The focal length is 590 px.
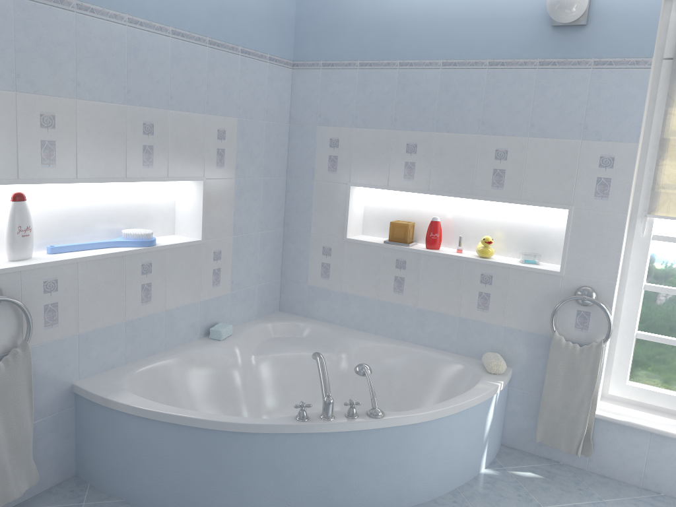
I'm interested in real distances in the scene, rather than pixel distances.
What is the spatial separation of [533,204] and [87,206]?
218cm

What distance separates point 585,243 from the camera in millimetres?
2895

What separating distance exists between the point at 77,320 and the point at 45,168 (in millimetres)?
673

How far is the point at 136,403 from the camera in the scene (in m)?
2.43

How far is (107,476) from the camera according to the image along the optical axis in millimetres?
2534

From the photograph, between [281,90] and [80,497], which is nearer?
[80,497]

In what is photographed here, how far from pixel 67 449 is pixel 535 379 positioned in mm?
2315

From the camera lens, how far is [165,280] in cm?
296

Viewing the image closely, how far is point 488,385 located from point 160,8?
93.3 inches

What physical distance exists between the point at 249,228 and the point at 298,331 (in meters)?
0.73

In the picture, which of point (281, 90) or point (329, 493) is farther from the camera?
point (281, 90)

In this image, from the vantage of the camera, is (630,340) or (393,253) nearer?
(630,340)

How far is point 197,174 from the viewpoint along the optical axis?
120 inches

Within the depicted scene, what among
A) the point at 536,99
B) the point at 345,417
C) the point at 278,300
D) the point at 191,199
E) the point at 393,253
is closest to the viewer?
the point at 345,417

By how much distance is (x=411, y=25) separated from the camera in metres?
3.21

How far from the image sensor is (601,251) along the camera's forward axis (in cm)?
286

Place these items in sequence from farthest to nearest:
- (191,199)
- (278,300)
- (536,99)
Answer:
(278,300)
(191,199)
(536,99)

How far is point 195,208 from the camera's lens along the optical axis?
3.14 meters

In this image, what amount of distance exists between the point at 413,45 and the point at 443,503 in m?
2.35

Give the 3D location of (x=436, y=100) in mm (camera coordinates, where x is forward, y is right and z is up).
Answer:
(3187, 534, 836)

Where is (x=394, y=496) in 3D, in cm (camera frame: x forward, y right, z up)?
(256, 25, -106)

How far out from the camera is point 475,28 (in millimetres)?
3036

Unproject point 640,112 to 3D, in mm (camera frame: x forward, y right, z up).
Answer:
(2707, 1397, 652)
